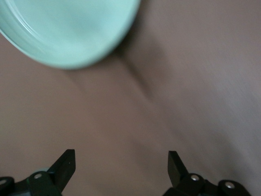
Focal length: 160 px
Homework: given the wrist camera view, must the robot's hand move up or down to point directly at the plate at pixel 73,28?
up
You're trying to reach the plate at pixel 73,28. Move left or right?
left
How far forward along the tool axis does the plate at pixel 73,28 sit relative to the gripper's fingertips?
4.3 cm
